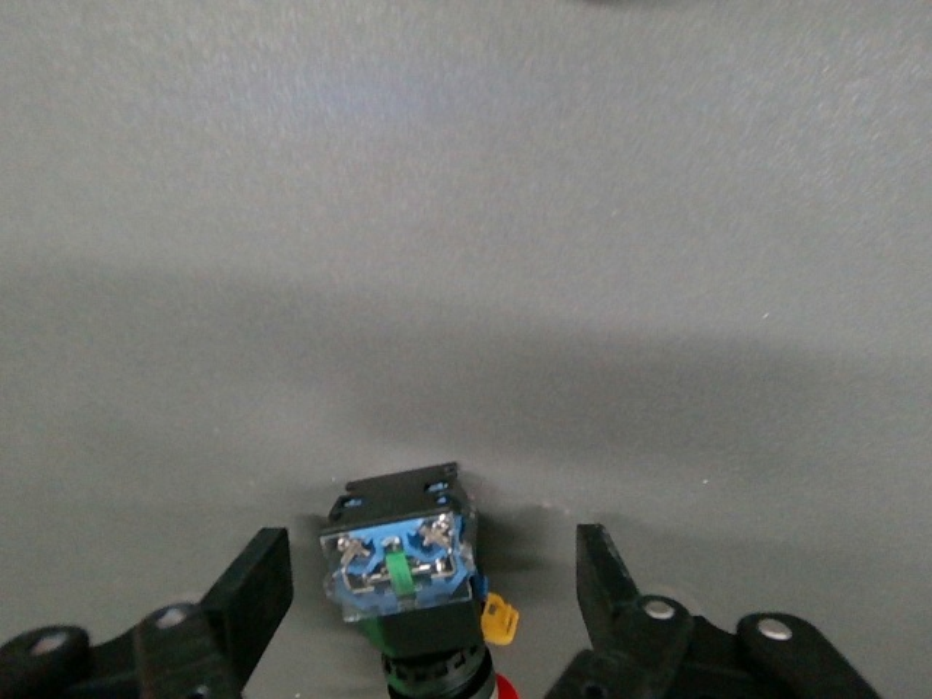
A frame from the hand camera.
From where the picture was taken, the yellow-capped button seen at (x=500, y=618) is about 5.6 inches away.
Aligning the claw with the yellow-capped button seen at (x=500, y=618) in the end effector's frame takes 0.7 inches to the right and 0.1 inches down.
